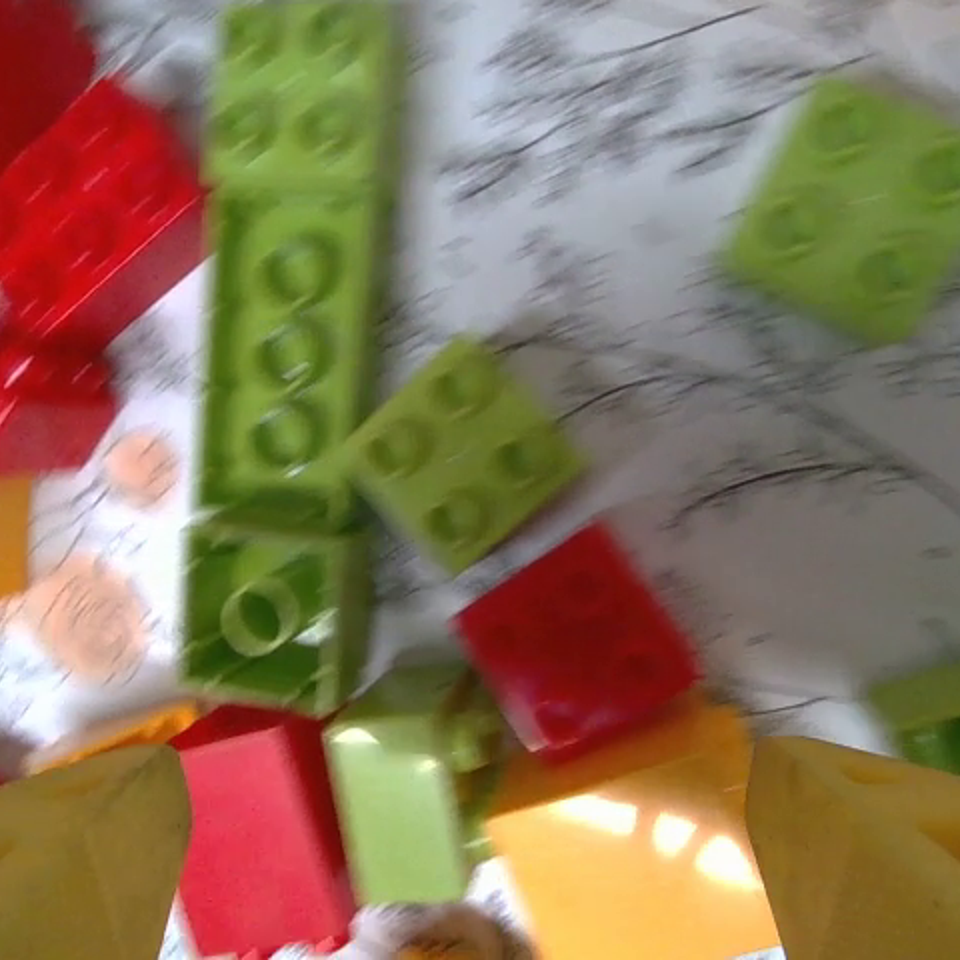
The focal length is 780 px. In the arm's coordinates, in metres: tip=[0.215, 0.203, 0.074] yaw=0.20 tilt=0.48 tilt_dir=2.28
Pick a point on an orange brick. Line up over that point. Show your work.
Orange brick: pixel (633, 841)
Going straight down, the gripper lands at: (525, 678)
Error right in the picture ≈ 0.018 m
Error up in the picture ≈ -0.023 m
Picture right, in the arm's axes = (cos(yaw), sin(yaw)) = (cos(0.20), sin(0.20)) = (0.980, 0.199)
Picture up, in the arm's axes = (-sin(yaw), cos(yaw)) = (-0.199, 0.980)
Move = error right · picture right + error up · picture up = 0.018 · (0.980, 0.199) + (-0.023) · (-0.199, 0.980) = (0.022, -0.019) m
Target = tip + move = (0.215, 0.203) + (0.022, -0.019) = (0.237, 0.184) m
Distance to move = √(0.022² + (-0.019)²) = 0.029 m
Lined up to begin with (within 0.02 m)? 0.029 ≥ 0.02, so no
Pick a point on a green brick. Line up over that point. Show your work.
Green brick: pixel (403, 811)
Going straight down, the gripper lands at: (525, 678)
Error right in the picture ≈ -0.019 m
Error up in the picture ≈ -0.021 m
Picture right, in the arm's axes = (cos(yaw), sin(yaw)) = (cos(0.20), sin(0.20)) = (0.980, 0.199)
Picture up, in the arm's axes = (-sin(yaw), cos(yaw)) = (-0.199, 0.980)
Move = error right · picture right + error up · picture up = -0.019 · (0.980, 0.199) + (-0.021) · (-0.199, 0.980) = (-0.014, -0.024) m
Target = tip + move = (0.215, 0.203) + (-0.014, -0.024) = (0.201, 0.179) m
Distance to move = √((-0.014)² + (-0.024)²) = 0.028 m
Lined up to begin with (within 0.02 m)? 0.028 ≥ 0.02, so no
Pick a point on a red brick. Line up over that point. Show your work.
Red brick: pixel (573, 639)
Going straight down, the gripper lands at: (525, 678)
Error right in the picture ≈ 0.008 m
Error up in the picture ≈ 0.006 m
Picture right, in the arm's axes = (cos(yaw), sin(yaw)) = (cos(0.20), sin(0.20)) = (0.980, 0.199)
Picture up, in the arm's axes = (-sin(yaw), cos(yaw)) = (-0.199, 0.980)
Move = error right · picture right + error up · picture up = 0.008 · (0.980, 0.199) + 0.006 · (-0.199, 0.980) = (0.007, 0.007) m
Target = tip + move = (0.215, 0.203) + (0.007, 0.007) = (0.222, 0.210) m
Distance to move = √(0.007² + 0.007²) = 0.010 m
Lined up to begin with (within 0.02 m)? 0.010 < 0.02, so yes
